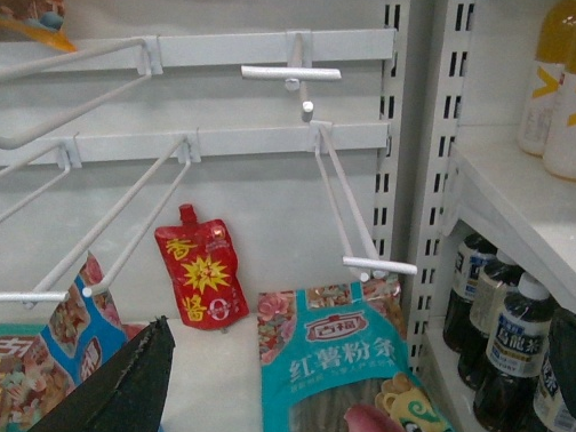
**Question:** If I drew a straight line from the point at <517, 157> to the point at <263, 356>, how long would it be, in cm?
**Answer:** ~38.4 centimeters

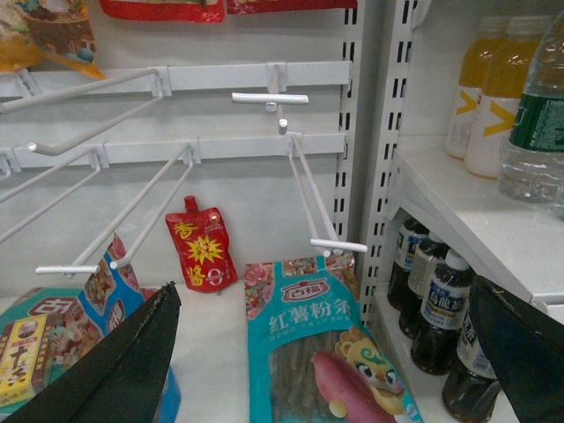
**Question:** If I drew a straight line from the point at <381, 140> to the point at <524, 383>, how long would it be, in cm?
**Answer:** ~52.0 centimeters

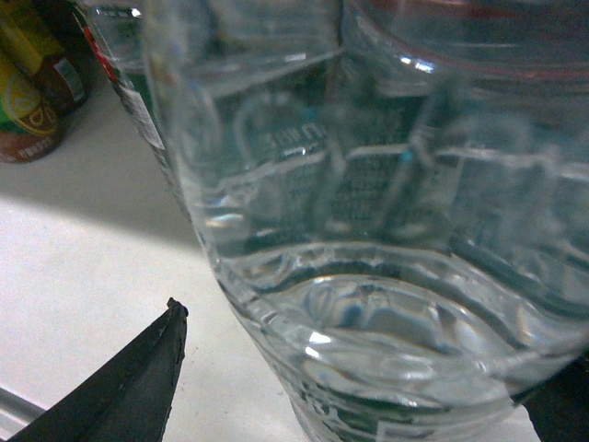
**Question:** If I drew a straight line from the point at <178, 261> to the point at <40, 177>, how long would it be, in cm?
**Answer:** ~16.9 centimeters

